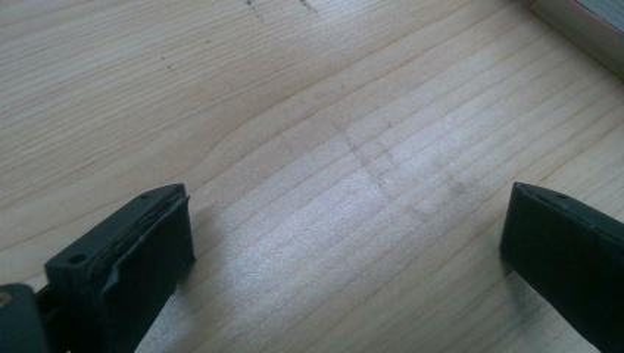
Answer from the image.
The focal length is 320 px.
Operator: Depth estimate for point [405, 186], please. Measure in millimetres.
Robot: 106
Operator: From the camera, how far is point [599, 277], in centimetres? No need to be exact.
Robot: 6
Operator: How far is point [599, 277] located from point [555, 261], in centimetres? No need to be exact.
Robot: 1
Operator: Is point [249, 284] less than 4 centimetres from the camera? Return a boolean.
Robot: false
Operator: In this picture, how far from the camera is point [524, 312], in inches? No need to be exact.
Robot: 4
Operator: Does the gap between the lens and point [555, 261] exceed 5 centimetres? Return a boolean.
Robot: true
